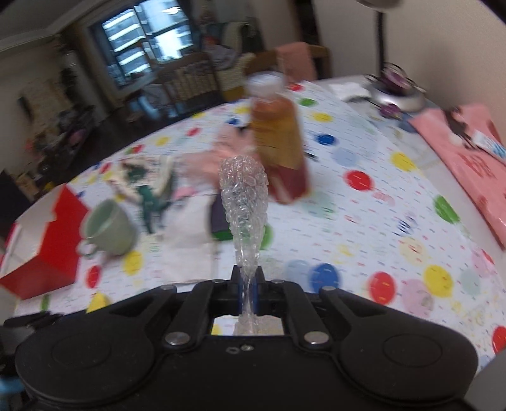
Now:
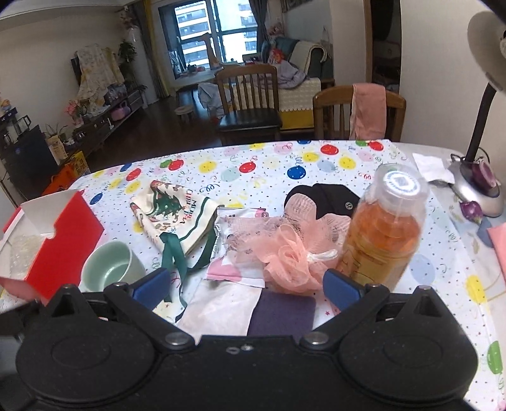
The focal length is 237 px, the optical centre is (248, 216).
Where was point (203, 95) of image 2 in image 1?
[149, 97]
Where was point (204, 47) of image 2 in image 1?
[141, 53]
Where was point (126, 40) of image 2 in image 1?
[64, 67]
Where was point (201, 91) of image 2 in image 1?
[147, 94]
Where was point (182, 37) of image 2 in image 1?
[116, 49]
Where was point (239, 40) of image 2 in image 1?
[173, 37]
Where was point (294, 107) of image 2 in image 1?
[236, 84]
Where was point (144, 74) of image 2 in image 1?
[89, 94]
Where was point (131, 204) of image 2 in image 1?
[110, 180]
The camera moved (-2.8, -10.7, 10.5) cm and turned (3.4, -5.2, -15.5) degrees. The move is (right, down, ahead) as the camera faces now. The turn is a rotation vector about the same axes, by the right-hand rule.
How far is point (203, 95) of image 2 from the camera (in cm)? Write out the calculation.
In image 1: (149, 97)
Lens distortion: too large to triangulate
Depth ≈ 229.3 cm
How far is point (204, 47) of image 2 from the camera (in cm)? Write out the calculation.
In image 1: (141, 53)
Lens distortion: too large to triangulate
Depth ≈ 376.0 cm
